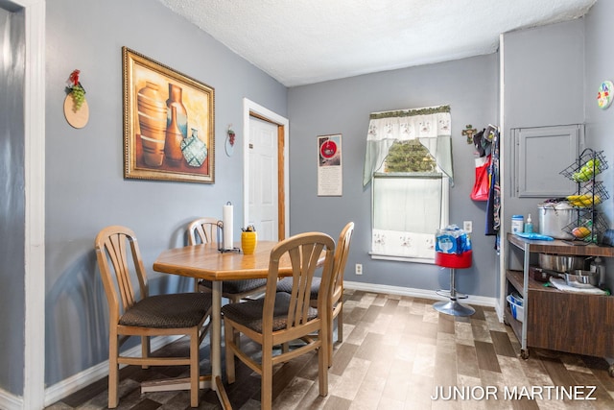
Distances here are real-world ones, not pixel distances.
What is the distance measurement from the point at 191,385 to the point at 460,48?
11.8 feet

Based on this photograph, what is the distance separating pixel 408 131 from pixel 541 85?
3.99 ft

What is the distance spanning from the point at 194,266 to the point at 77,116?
1.14 meters

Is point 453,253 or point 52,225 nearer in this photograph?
point 52,225

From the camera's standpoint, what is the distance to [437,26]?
8.69 feet

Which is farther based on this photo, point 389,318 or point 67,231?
point 389,318

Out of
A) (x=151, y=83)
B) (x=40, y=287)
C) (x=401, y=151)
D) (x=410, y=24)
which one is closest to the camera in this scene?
(x=40, y=287)

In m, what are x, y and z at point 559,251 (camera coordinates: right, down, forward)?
(1.70, 0.31, 2.05)

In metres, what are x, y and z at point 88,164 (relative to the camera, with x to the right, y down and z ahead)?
(-1.32, -0.24, 1.85)

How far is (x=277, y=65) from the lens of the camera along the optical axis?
3.45 m

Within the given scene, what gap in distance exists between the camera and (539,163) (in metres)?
2.61

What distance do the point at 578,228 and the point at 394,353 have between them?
162 centimetres

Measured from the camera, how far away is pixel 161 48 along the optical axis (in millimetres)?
2316

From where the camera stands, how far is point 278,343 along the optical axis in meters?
1.50

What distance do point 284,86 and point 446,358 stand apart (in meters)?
3.52

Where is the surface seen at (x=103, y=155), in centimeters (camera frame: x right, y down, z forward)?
(-129, -31, 193)

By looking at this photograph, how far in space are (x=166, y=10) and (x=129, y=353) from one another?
2.54 m

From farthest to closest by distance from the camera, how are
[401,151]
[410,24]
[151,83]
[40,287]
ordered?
[401,151] → [410,24] → [151,83] → [40,287]

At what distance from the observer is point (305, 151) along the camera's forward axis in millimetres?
4031

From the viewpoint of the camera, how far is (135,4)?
83.5 inches

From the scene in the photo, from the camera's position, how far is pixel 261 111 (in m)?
3.53

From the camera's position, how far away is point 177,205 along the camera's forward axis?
246 cm

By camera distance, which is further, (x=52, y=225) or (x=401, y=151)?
(x=401, y=151)
